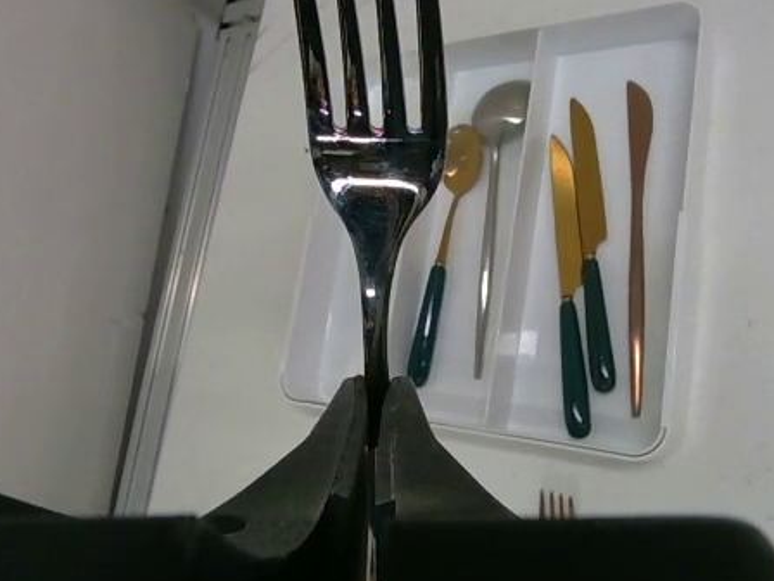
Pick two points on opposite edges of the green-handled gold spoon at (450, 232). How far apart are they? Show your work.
Real size ≈ 18.0 cm
Edge pixels: (423, 382), (469, 127)
Apparent size = √((469 − 423)² + (382 − 127)²) = 259 px
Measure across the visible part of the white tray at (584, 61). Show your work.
Real size ≈ 26.9 cm
Edge pixels: (549, 442), (581, 23)
Apparent size = √((581 − 549)² + (442 − 23)²) = 420 px
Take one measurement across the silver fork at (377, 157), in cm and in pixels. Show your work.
Real size ≈ 2.5 cm
Edge pixels: (315, 165), (444, 150)
Apparent size = √((444 − 315)² + (165 − 150)²) = 130 px
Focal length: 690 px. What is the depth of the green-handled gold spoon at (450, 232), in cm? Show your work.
Distance = focal length × real size ÷ apparent size = 690 × 18.0 ÷ 259 = 48.0 cm
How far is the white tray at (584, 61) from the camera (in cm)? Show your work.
Distance = focal length × real size ÷ apparent size = 690 × 26.9 ÷ 420 = 44.2 cm
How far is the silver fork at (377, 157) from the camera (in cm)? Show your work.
Distance = focal length × real size ÷ apparent size = 690 × 2.5 ÷ 130 = 13.3 cm
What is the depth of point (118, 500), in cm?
65.4
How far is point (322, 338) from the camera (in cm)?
52.2
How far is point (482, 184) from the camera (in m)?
0.478
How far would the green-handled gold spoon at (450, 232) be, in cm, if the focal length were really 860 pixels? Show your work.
Distance = focal length × real size ÷ apparent size = 860 × 18.0 ÷ 259 = 59.8 cm
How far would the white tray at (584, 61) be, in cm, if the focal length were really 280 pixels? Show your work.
Distance = focal length × real size ÷ apparent size = 280 × 26.9 ÷ 420 = 17.9 cm
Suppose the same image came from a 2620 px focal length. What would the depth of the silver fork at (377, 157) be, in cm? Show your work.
Distance = focal length × real size ÷ apparent size = 2620 × 2.5 ÷ 130 = 50.4 cm
